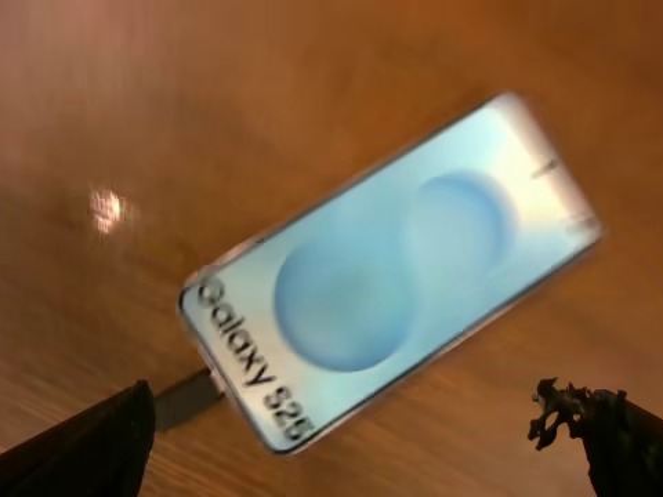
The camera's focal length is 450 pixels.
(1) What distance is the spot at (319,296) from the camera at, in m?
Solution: ~0.160 metres.
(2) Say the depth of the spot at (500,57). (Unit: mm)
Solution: ~175 millimetres.
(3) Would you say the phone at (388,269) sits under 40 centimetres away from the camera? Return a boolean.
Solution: True
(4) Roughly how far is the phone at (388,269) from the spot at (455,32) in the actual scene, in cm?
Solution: ~10.0 centimetres.
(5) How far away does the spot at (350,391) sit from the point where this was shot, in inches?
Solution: ~6.2 inches.
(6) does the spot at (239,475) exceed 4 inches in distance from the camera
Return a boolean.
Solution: True
